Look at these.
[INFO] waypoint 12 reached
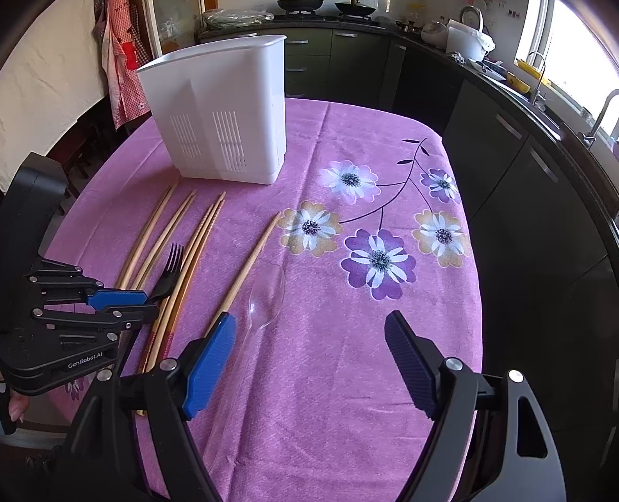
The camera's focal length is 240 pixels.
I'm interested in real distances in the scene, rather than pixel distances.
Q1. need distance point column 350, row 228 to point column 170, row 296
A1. 7.1 inches

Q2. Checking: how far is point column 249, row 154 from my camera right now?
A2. 8.8 inches

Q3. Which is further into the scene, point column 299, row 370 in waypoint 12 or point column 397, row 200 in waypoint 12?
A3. point column 397, row 200 in waypoint 12

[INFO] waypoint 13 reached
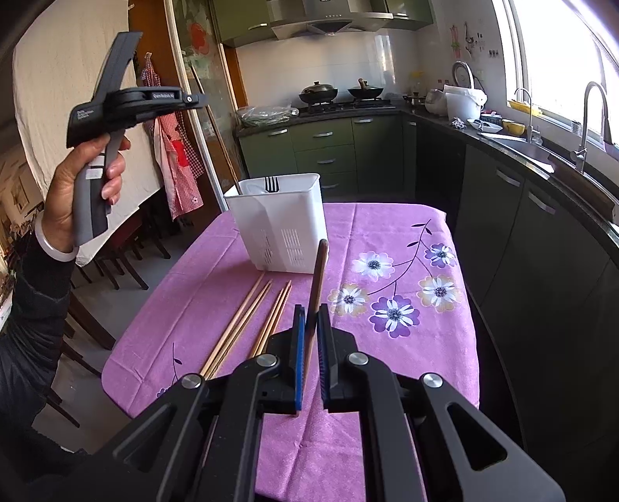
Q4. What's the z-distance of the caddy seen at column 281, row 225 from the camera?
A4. 13.9 inches

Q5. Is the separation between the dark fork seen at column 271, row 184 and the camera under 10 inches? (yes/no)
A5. no

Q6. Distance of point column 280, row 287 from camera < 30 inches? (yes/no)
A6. yes

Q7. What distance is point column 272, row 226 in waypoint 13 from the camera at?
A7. 14.1 inches

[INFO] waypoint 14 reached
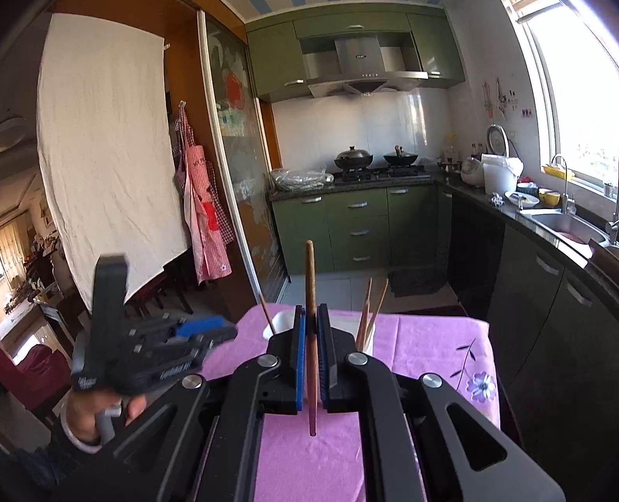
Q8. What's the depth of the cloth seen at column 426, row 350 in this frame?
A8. 15.8 inches

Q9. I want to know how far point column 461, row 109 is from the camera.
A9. 61.2 inches

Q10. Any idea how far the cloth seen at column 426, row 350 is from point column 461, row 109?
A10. 85.8 inches

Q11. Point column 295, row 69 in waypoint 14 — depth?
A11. 58.5 inches

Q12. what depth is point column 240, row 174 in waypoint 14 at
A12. 55.2 inches

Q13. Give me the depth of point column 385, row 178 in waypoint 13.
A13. 74.3 inches

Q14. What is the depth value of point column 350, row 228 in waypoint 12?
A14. 9.2 inches

